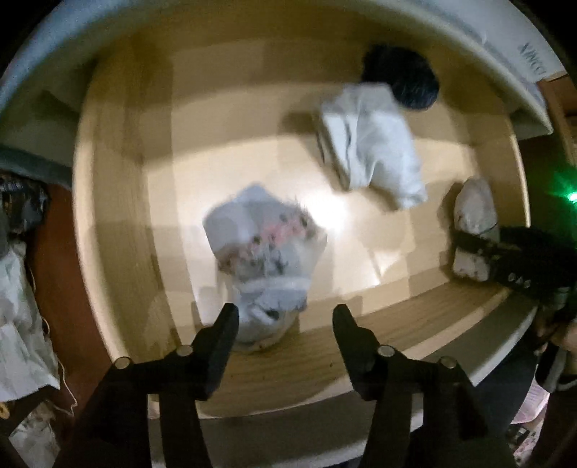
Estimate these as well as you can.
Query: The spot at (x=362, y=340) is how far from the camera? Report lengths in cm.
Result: The camera is 8.0 centimeters from the spot at (x=362, y=340).
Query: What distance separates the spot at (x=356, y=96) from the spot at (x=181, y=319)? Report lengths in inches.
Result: Straight line: 8.5 inches.
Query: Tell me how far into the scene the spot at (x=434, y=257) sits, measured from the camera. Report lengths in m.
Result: Close to 0.196 meters.
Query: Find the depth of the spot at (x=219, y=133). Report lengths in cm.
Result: It's roughly 15.1 centimeters from the lens.
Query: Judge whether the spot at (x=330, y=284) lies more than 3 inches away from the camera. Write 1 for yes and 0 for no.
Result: 1
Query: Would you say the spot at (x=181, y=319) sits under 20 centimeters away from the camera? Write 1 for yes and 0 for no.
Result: 1
